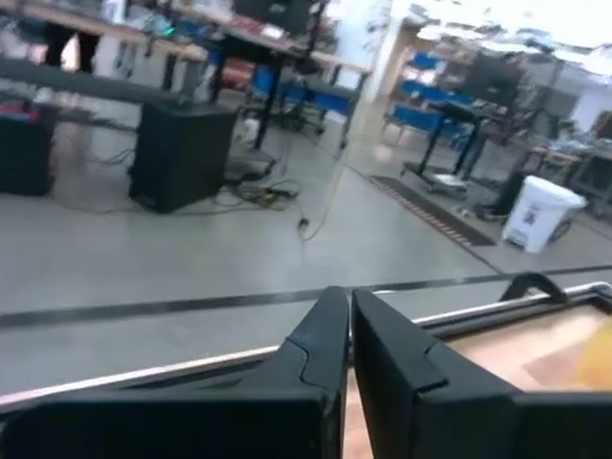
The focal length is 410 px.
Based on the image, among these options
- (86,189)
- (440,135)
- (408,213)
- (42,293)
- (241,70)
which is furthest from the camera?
(440,135)

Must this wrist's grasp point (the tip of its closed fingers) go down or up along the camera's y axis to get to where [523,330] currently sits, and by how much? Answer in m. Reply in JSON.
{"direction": "down", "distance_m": 0.109}

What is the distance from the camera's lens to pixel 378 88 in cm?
532.4

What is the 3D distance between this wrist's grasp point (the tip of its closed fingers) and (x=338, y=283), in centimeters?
216.5

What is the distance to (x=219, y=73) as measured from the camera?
3502mm

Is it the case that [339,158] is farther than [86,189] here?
Yes

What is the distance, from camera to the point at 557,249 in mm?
3954

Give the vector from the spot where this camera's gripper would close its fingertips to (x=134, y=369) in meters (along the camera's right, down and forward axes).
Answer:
(-0.569, 0.434, 1.231)

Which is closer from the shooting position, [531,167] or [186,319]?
[186,319]

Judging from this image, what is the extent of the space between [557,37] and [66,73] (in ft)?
16.028

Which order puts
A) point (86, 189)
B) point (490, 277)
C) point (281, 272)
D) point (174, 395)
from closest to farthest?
point (174, 395), point (281, 272), point (86, 189), point (490, 277)

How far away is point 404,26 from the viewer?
5022 millimetres

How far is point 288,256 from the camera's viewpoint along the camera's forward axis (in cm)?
236.4

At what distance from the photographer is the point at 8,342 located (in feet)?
4.252

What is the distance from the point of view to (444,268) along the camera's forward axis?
2875 millimetres

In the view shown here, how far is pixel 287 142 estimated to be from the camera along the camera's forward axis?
4684mm

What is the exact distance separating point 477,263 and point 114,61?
307.3 centimetres

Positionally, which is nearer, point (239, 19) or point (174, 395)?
point (174, 395)

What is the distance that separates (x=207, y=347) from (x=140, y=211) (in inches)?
43.86

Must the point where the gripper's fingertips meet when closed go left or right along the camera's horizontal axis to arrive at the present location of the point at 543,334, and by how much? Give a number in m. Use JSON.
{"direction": "right", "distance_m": 0.296}

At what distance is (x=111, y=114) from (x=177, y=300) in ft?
6.408

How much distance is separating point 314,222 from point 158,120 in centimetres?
122.6

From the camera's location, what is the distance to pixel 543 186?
11.534 feet

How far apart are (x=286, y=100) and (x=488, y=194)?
2.504 m

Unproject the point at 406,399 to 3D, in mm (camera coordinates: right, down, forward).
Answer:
(15, 26, 63)

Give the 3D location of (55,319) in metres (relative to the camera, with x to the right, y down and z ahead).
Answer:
(-0.872, 0.313, 1.437)

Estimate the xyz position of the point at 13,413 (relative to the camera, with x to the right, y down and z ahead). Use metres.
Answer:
(-0.163, 0.102, 0.229)
